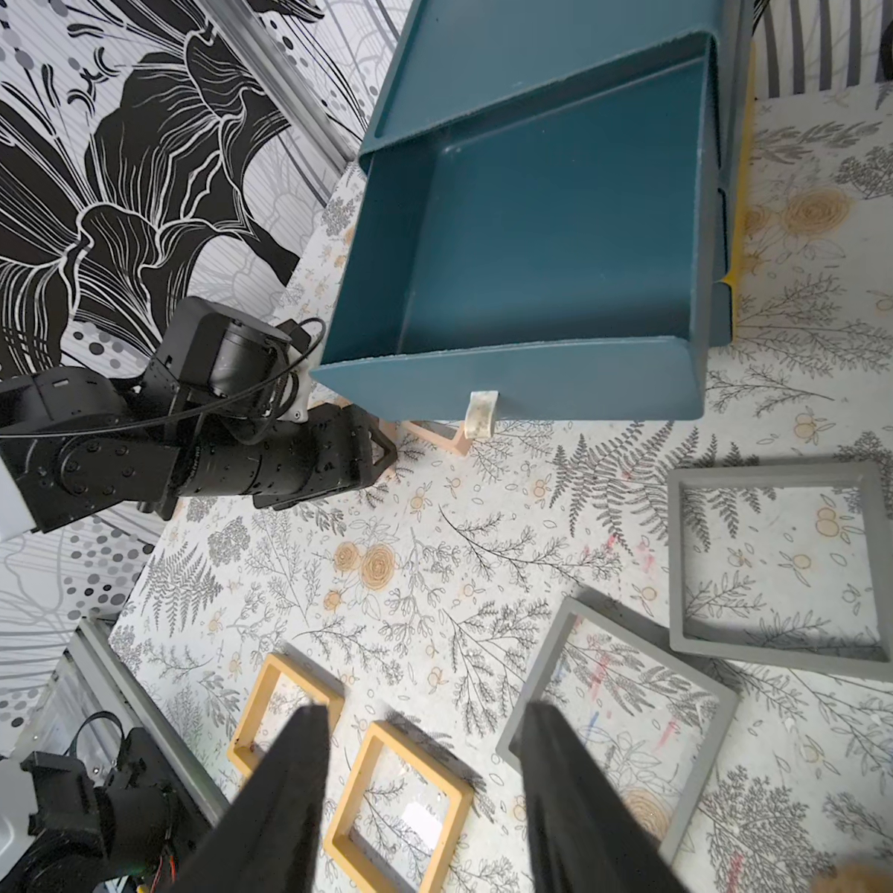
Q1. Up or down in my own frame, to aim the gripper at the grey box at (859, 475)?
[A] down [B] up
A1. A

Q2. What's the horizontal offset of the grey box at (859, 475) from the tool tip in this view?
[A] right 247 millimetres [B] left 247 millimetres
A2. A

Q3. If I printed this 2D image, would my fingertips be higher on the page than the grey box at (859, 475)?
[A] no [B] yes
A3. A

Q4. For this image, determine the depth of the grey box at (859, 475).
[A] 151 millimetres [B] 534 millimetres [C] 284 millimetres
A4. C

